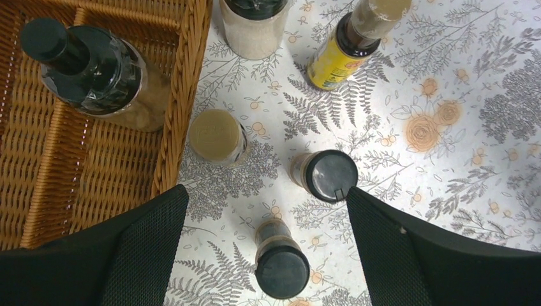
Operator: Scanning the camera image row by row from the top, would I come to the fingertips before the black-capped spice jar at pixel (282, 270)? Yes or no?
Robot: Yes.
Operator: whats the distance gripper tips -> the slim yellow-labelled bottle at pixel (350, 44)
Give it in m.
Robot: 0.132 m.
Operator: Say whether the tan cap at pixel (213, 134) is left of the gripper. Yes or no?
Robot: Yes.
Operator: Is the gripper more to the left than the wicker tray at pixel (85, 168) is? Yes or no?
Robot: No.
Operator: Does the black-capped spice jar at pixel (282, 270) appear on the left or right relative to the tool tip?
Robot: Right.
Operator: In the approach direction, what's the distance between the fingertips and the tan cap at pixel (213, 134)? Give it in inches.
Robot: 1.1 in.
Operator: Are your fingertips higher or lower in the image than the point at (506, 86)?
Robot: Lower.
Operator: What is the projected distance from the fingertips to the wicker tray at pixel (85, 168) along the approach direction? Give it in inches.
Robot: 3.6 in.
